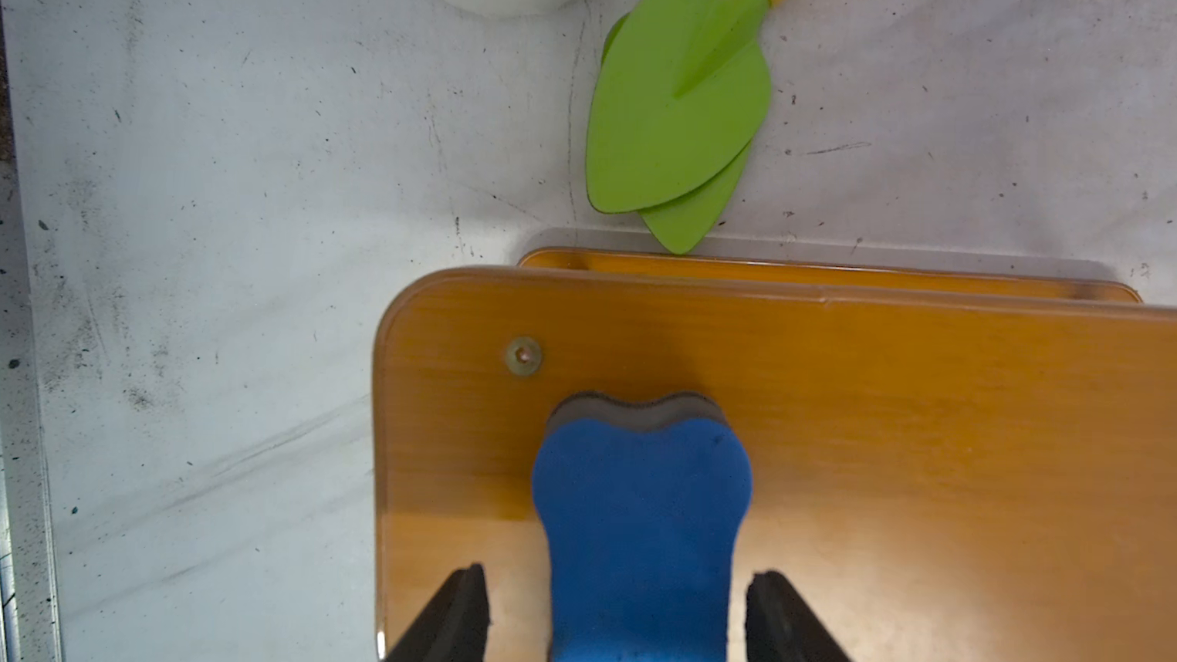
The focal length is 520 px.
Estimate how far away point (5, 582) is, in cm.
28.3
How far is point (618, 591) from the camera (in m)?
0.091
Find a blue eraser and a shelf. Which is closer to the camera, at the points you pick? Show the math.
Blue eraser: at (640, 531), depth ≈ 9.0 cm
Shelf: at (1018, 490), depth ≈ 11.1 cm
Compare the depths: 9.0 < 11.1
Answer: blue eraser
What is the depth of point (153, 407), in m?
0.255
